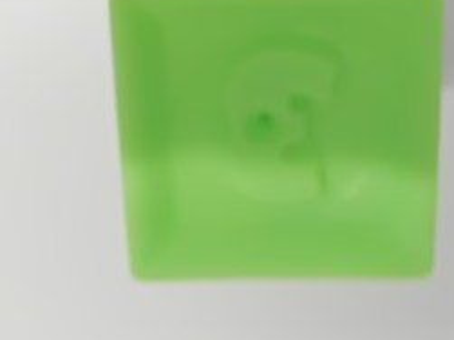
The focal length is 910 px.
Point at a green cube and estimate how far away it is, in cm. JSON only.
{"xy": [277, 49], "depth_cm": 15.3}
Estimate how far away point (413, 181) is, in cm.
16.0
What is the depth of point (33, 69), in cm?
26.5
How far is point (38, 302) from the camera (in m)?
0.287
